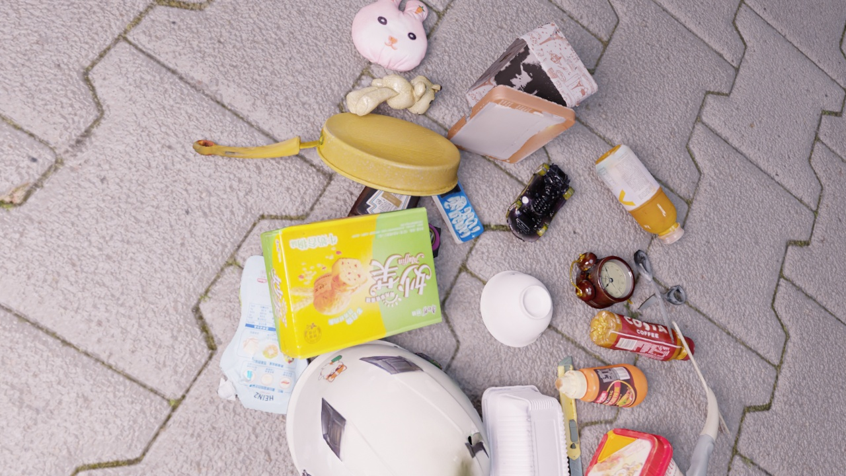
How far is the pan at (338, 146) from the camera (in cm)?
82.2
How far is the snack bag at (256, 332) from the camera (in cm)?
77.4
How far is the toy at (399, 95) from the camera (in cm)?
89.1
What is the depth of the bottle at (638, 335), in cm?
97.4
